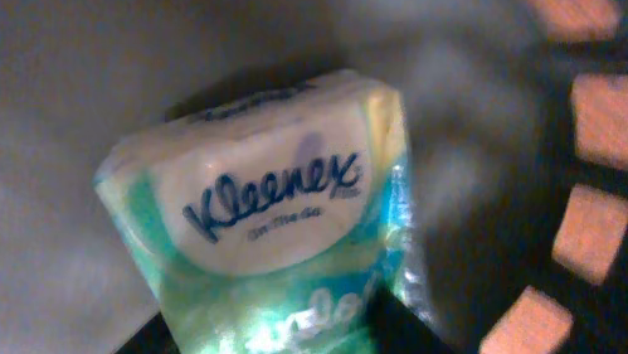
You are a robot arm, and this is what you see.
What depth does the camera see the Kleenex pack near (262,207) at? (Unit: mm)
68 mm
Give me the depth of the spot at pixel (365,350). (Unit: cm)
8.2 cm
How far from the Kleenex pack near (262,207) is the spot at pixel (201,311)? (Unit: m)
0.021 m
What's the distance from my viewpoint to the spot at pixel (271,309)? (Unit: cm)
7.3 cm
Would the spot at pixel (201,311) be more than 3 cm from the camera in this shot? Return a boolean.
True
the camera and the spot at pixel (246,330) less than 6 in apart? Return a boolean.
True
